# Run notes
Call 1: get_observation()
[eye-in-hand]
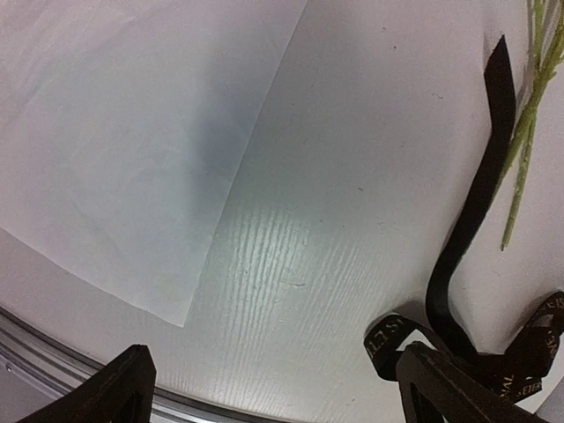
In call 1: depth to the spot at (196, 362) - 0.222 m
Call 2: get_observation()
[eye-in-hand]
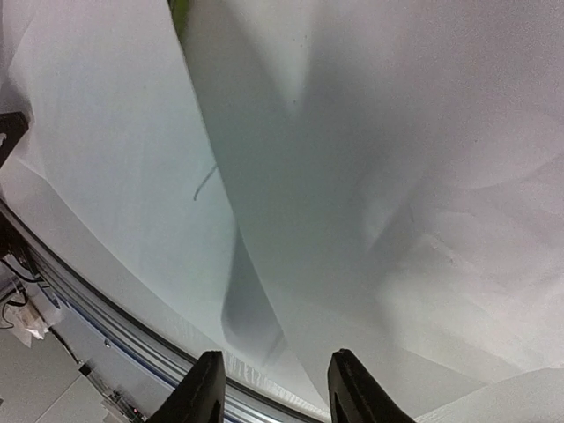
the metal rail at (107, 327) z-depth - 0.290 m
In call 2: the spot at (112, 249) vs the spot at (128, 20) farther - The spot at (112, 249)
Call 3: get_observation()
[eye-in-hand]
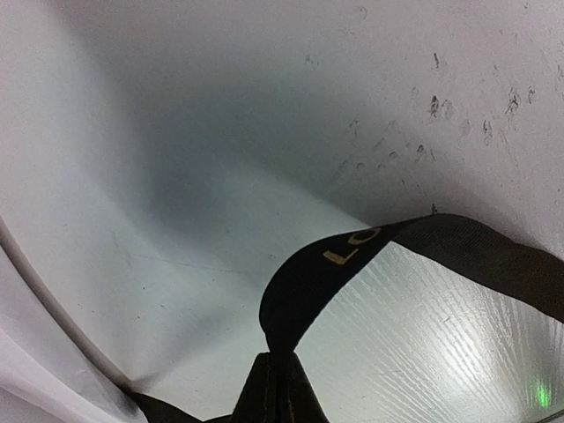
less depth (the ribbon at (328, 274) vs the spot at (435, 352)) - The ribbon at (328, 274)
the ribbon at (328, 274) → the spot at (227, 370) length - 0.108 m
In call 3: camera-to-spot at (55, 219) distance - 0.128 m
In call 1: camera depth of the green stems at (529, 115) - 0.153 m
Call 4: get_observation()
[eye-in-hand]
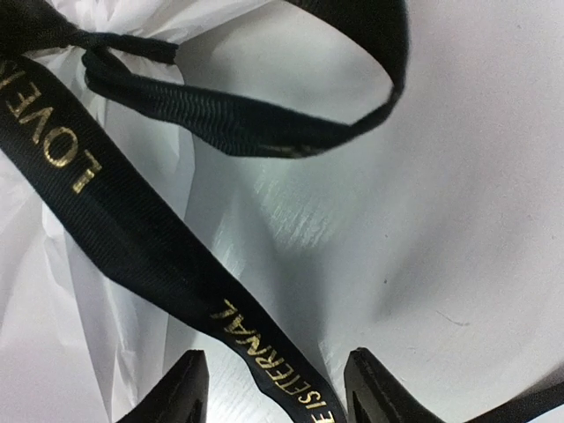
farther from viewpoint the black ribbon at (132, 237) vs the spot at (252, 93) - The spot at (252, 93)
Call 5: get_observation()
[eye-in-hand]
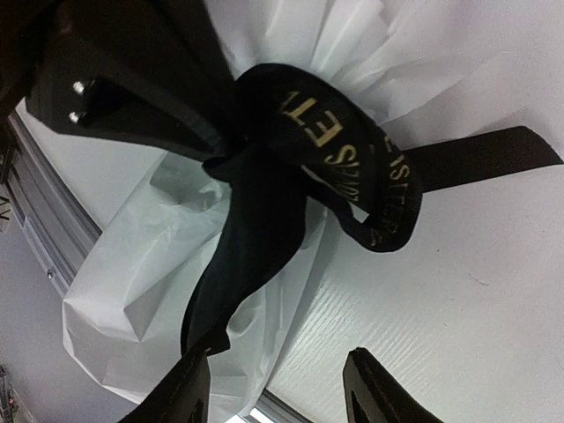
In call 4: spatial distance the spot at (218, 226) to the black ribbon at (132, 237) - 0.049 m
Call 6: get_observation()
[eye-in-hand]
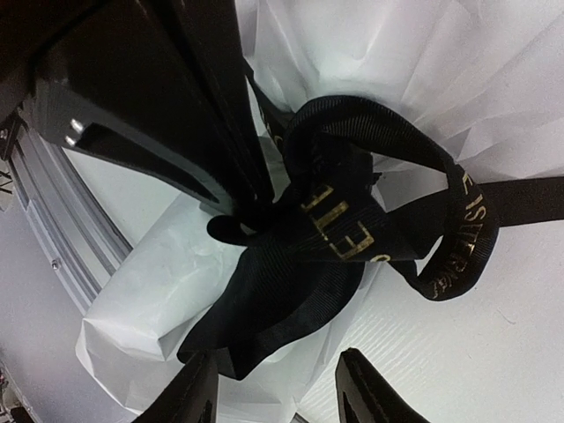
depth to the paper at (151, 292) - 0.117 m
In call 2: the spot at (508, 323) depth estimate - 0.097 m
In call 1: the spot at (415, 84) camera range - 0.158 m
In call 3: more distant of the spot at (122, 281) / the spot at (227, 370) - The spot at (227, 370)
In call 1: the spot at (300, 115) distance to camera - 0.168 m
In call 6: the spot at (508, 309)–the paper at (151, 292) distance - 0.191 m
